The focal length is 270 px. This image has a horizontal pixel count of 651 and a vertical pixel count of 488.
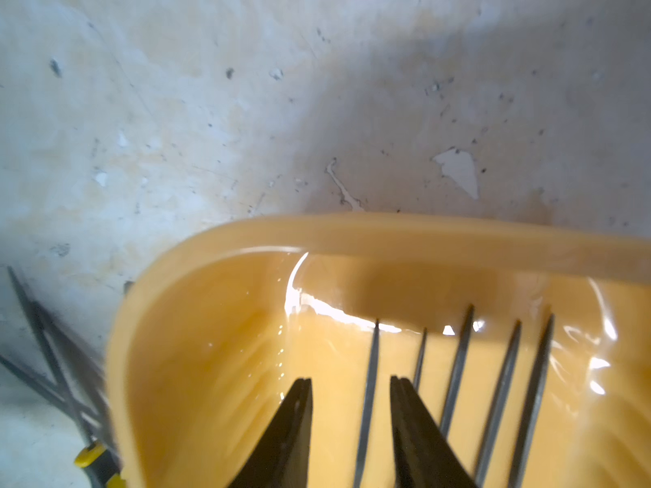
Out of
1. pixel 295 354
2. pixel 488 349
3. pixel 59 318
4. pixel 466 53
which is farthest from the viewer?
pixel 59 318

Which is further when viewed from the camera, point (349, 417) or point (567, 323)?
point (349, 417)

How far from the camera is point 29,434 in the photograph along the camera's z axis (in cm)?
21.3

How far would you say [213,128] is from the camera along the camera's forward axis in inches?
4.58

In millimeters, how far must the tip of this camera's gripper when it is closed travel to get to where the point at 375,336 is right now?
30

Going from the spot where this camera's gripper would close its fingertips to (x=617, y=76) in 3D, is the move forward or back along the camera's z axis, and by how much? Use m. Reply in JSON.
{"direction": "back", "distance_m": 0.017}

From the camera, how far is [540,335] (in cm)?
10.3

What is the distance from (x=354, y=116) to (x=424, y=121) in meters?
0.03

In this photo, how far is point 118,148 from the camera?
5.12 inches

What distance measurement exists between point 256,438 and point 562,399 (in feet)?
0.42

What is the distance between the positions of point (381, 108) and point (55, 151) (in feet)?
0.51

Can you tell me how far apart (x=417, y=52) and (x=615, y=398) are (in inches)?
5.66

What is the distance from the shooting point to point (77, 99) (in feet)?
0.42

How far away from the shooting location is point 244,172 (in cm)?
11.8

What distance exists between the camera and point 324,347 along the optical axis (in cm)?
12.7

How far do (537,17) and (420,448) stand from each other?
0.12 meters

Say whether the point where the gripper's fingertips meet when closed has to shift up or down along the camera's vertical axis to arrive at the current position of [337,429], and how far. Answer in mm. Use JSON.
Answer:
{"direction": "down", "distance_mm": 38}

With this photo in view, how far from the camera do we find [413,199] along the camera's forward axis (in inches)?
4.08

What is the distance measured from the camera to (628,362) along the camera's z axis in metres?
0.10

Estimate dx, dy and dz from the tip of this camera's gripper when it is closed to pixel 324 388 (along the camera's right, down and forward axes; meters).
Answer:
(-0.007, 0.016, 0.037)

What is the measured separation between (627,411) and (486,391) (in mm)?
49

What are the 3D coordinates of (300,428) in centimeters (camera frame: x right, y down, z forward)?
(-0.7, 5.1, 8.4)

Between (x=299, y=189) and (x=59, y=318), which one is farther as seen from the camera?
(x=59, y=318)

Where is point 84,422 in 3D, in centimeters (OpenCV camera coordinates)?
(-15.7, 10.9, 19.2)

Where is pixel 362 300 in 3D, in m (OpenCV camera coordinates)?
(0.016, 0.022, 0.116)

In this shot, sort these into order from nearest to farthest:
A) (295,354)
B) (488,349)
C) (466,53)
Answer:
(466,53)
(488,349)
(295,354)

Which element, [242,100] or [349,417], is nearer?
[242,100]
